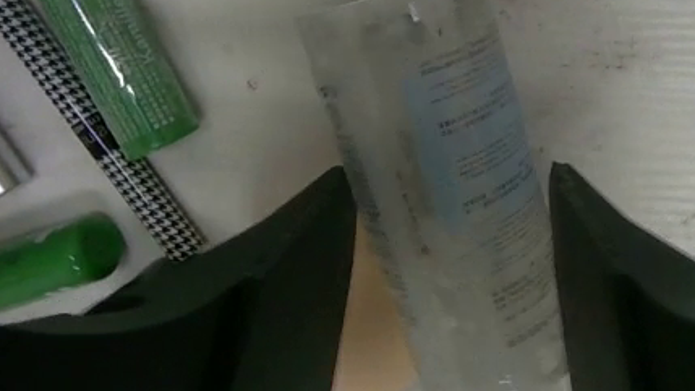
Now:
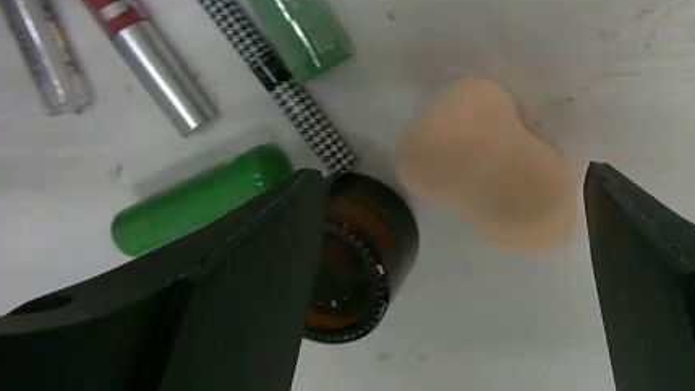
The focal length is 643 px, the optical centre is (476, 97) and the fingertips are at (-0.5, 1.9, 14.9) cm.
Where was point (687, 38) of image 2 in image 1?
[586, 145]
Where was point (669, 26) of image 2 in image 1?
[567, 131]
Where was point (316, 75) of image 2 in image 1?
[154, 149]
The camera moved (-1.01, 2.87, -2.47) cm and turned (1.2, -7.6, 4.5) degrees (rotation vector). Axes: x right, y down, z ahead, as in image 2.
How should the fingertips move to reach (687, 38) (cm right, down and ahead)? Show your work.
Match in image 1: (586, 145)
Lens distortion: small
Corrected for the turn = (586, 145) rotated by (-1.2, 7.6, -4.5) degrees = (681, 148)
Parallax in y = 148 - 38 = 110 px
Pixels from centre = 148 - 97 = 51 px
Depth = (focal length * move down - pixels from centre * move ahead) / parallax = (643 * 2.87 - 51 * (-2.47)) / 110 = (1845.41 - (-125.97)) / 110 = 1971.38 / 110 = 17.9 cm
Right of the camera = (x - centre x) * depth / focal length = (687 - 476) * 17.9 / 643 = 5.9 cm
Down from the camera = (y - centre y) * depth / focal length = (38 - 97) * 17.9 / 643 = -1.6 cm
From the fingertips = (right, down, depth) - fingertips = (5.9, -1.6, 17.9) - (-0.5, 1.9, 14.9) = (6.4, -3.5, 3.0) cm
Would the fingertips close on that exact spot? no
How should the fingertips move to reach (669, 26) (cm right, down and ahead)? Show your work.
Match in image 1: (567, 131)
Lens distortion: small
Corrected for the turn = (567, 131) rotated by (-1.2, 7.6, -4.5) degrees = (659, 135)
Parallax in y = 135 - 26 = 109 px
Pixels from centre = 135 - 97 = 38 px
Depth = (focal length * move down - pixels from centre * move ahead) / parallax = (643 * 2.87 - 38 * (-2.47)) / 109 = (1845.41 - (-93.86)) / 109 = 1939.27 / 109 = 17.8 cm
Right of the camera = (x - centre x) * depth / focal length = (669 - 476) * 17.8 / 643 = 5.3 cm
Down from the camera = (y - centre y) * depth / focal length = (26 - 97) * 17.8 / 643 = -2.0 cm
From the fingertips = (right, down, depth) - fingertips = (5.3, -2.0, 17.8) - (-0.5, 1.9, 14.9) = (5.8, -3.9, 2.9) cm
Would the fingertips close on that exact spot? no
